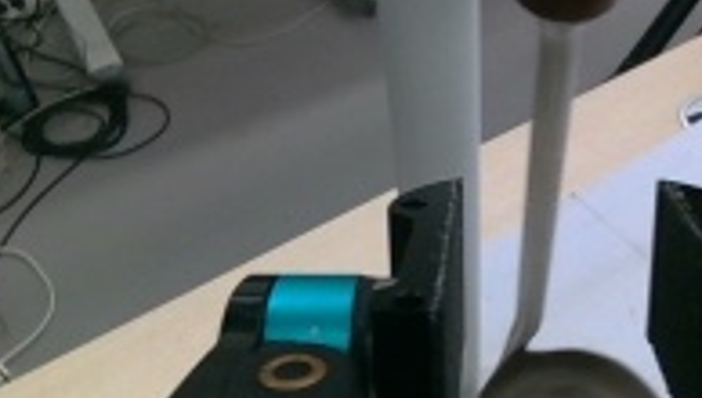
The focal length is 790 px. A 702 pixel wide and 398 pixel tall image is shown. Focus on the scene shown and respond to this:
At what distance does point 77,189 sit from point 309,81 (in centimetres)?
50.1

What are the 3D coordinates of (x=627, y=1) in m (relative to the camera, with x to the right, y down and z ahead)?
(0.654, -0.469, 1.789)

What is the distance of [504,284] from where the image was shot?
1.475 ft

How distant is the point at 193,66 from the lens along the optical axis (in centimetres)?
180.6

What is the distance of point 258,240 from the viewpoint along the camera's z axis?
142.3cm

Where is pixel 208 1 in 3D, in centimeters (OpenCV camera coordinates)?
(-33.3, -47.4, 198.0)

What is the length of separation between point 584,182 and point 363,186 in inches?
38.91

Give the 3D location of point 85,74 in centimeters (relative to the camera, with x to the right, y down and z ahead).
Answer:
(-55.6, -26.6, 179.9)

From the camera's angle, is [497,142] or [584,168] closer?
[584,168]

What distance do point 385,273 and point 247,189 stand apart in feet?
3.433

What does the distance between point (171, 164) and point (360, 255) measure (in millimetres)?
1139

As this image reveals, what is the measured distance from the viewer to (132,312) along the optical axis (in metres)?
1.352

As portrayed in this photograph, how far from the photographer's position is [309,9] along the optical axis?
192.0 cm

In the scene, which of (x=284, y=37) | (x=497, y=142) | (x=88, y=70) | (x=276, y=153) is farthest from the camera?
(x=284, y=37)

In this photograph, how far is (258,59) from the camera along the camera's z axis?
1.795 meters

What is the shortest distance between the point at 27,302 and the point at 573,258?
115.5 cm

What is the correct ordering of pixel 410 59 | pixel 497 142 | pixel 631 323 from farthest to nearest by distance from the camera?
pixel 497 142 > pixel 631 323 > pixel 410 59

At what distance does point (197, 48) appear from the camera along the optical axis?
1.849 m

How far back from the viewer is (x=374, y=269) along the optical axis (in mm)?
496

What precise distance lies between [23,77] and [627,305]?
151.7cm

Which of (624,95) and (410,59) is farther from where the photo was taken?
(624,95)

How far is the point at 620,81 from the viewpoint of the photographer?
23.48 inches

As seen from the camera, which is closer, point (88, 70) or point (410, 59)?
point (410, 59)
